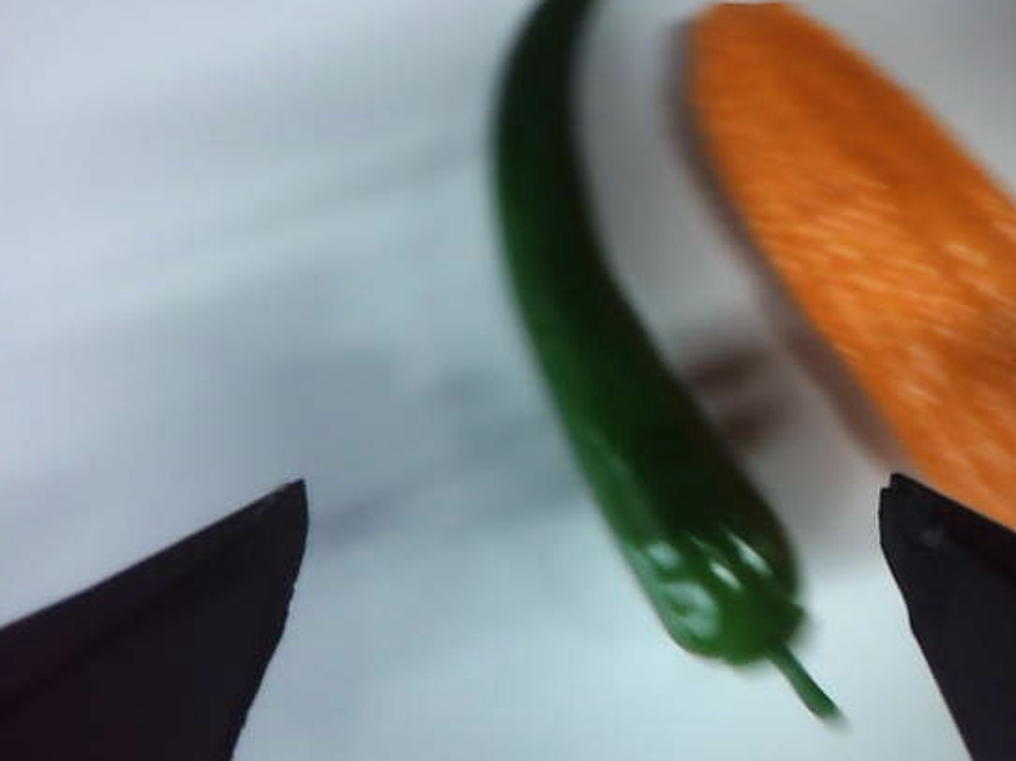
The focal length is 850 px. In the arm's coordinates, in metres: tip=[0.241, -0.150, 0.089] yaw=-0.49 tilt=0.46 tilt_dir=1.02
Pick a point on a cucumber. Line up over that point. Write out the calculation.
Cucumber: pixel (622, 373)
Going straight down, the gripper lands at: (593, 493)
Error right in the picture ≈ 0.005 m
Error up in the picture ≈ 0.022 m
Picture right, in the arm's axes = (cos(yaw), sin(yaw)) = (cos(-0.49), sin(-0.49)) = (0.882, -0.471)
Picture up, in the arm's axes = (-sin(yaw), cos(yaw)) = (0.471, 0.882)
Move = error right * picture right + error up * picture up = 0.005 * (0.882, -0.471) + 0.022 * (0.471, 0.882) = (0.015, 0.017) m
Goal = tip + move = (0.241, -0.150) + (0.015, 0.017) = (0.256, -0.133) m
Length of the move = sqrt(0.015^2 + 0.017^2) = 0.023 m
Lined up before the move (within 0.02 m)? 0.023 >= 0.02, so no
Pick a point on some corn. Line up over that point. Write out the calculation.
Corn: pixel (923, 315)
Going straight down, the gripper lands at: (593, 493)
Error right in the picture ≈ 0.061 m
Error up in the picture ≈ 0.032 m
Picture right, in the arm's axes = (cos(yaw), sin(yaw)) = (cos(-0.49), sin(-0.49)) = (0.882, -0.471)
Picture up, in the arm's axes = (-sin(yaw), cos(yaw)) = (0.471, 0.882)
Move = error right * picture right + error up * picture up = 0.061 * (0.882, -0.471) + 0.032 * (0.471, 0.882) = (0.069, -0.001) m
Goal = tip + move = (0.241, -0.150) + (0.069, -0.001) = (0.310, -0.151) m
Length of the move = sqrt(0.069^2 + (-0.001)^2) = 0.069 m
Lined up before the move (within 0.02 m)? 0.069 >= 0.02, so no
